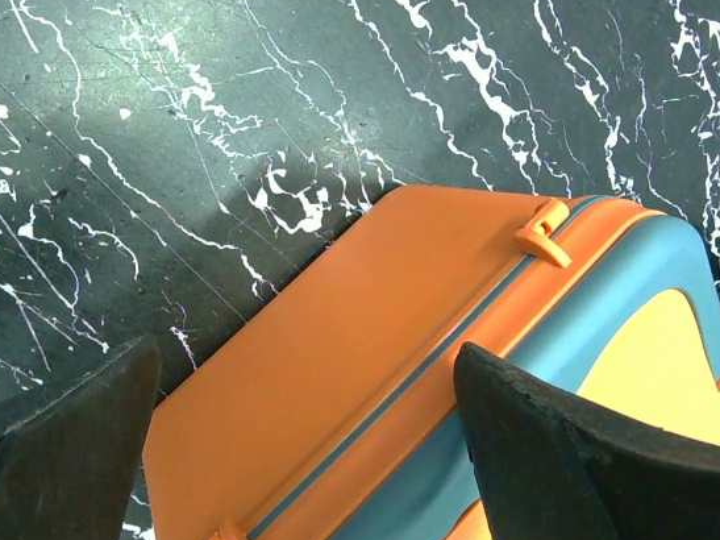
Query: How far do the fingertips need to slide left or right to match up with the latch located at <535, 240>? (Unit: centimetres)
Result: 7.4 centimetres right
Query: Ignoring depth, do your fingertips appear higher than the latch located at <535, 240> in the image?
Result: No
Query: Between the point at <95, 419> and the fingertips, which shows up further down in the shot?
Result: The point at <95, 419>
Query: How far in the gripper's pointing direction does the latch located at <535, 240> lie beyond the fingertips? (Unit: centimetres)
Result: About 3.8 centimetres
